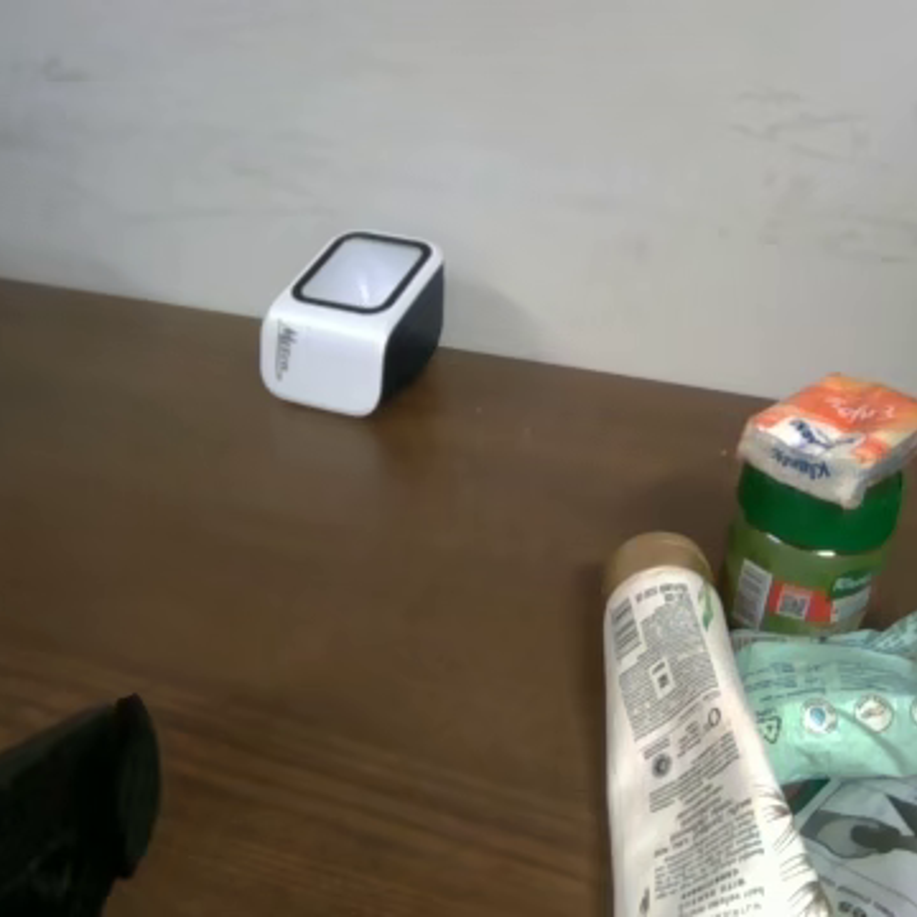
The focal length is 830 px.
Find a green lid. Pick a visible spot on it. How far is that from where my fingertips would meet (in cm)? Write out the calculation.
Where the fingertips would meet: at (546, 759), depth ≈ 9.5 cm
Green lid: at (813, 523), depth ≈ 32.8 cm
Ahead = object depth - fingertip depth = 32.8 - 9.5 = 23.3 cm
Right of the fingertips ≈ 10.6 cm
Down from the fingertips ≈ -0.8 cm
Distance = sqrt(ahead^2 + right^2 + down^2) = sqrt(23.3^2 + 10.6^2 + (-0.8)^2) = 25.6 cm
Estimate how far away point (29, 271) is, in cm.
71.9
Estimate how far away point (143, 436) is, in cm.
50.1
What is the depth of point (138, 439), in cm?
49.8
